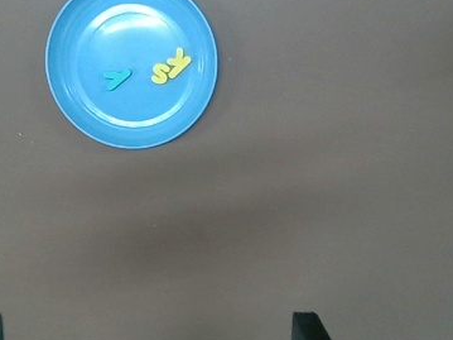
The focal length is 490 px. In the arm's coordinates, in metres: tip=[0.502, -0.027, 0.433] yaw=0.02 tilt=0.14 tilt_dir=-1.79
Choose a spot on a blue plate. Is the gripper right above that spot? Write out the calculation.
Blue plate: at (75, 100)
Spot straight below the gripper: (184, 109)
Gap right in the picture ≈ -0.129 m
Gap up in the picture ≈ 0.013 m
Picture right, in the arm's axes = (cos(yaw), sin(yaw)) = (cos(0.02), sin(0.02)) = (1.000, 0.020)
Picture up, in the arm's axes = (-sin(yaw), cos(yaw)) = (-0.020, 1.000)
Move = gap right · picture right + gap up · picture up = -0.129 · (1.000, 0.020) + 0.013 · (-0.020, 1.000) = (-0.129, 0.010) m
Target = tip + move = (0.502, -0.027) + (-0.129, 0.010) = (0.373, -0.017) m
Distance to move = √((-0.129)² + 0.010²) = 0.129 m
Lined up (within 0.02 m)? 0.129 ≥ 0.02, so no
